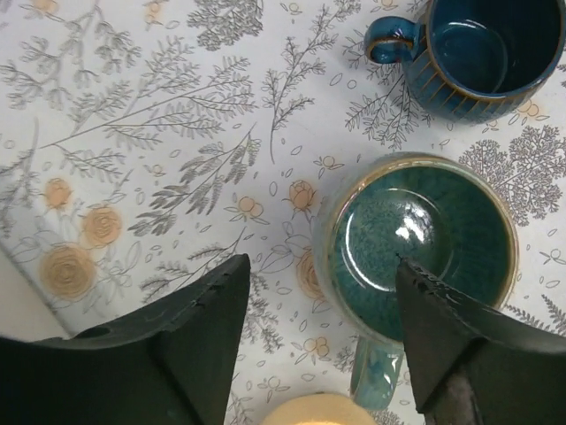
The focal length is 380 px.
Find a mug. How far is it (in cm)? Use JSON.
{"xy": [479, 50], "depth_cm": 25.3}
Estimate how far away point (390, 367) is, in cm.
19.7
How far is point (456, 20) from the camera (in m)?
0.25
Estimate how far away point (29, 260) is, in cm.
26.7
